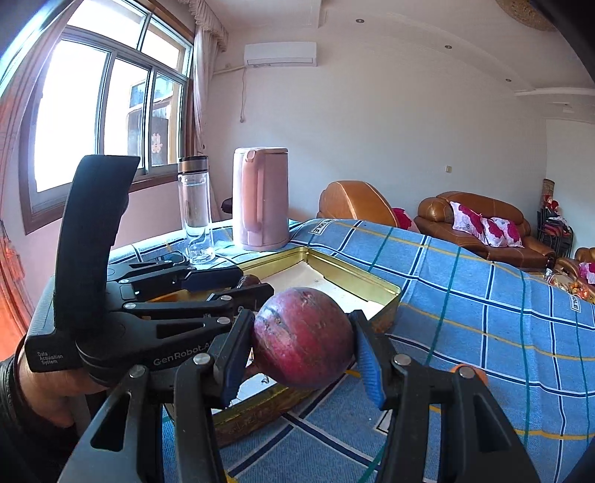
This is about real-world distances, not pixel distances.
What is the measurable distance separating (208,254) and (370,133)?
243.4cm

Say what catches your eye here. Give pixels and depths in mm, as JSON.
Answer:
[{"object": "large red-purple fruit", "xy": [303, 338], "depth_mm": 87}]

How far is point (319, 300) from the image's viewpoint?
10.0 cm

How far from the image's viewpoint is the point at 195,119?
180.8 centimetres

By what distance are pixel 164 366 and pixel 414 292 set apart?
365 millimetres

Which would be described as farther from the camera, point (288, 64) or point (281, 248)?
point (288, 64)

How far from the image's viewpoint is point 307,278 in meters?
0.376

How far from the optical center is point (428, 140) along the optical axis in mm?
2171

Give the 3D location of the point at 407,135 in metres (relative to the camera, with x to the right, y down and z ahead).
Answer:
(1.252, -1.399, 2.181)

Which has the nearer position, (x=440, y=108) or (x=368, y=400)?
(x=368, y=400)

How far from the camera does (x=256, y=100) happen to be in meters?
2.082

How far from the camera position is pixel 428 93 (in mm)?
1919

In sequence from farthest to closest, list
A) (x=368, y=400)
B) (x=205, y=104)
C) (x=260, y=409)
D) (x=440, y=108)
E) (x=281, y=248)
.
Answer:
(x=440, y=108) → (x=205, y=104) → (x=281, y=248) → (x=368, y=400) → (x=260, y=409)

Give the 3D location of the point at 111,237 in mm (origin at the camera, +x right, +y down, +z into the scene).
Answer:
(-76, -7, 69)

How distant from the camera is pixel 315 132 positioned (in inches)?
88.15

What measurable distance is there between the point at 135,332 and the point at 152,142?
2170 mm

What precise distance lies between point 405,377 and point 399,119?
111.47 inches

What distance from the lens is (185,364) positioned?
0.070 meters
